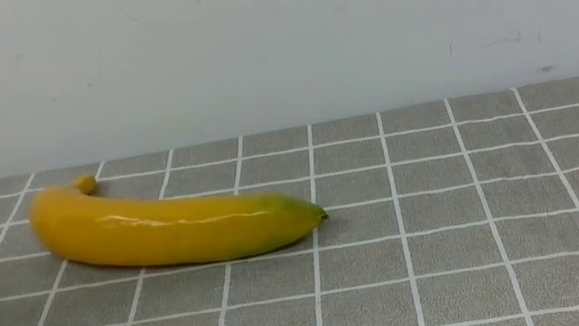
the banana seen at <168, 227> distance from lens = 17.9 inches
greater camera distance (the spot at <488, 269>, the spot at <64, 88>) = The spot at <64, 88>
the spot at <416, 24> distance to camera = 21.9 inches
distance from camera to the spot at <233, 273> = 17.8 inches
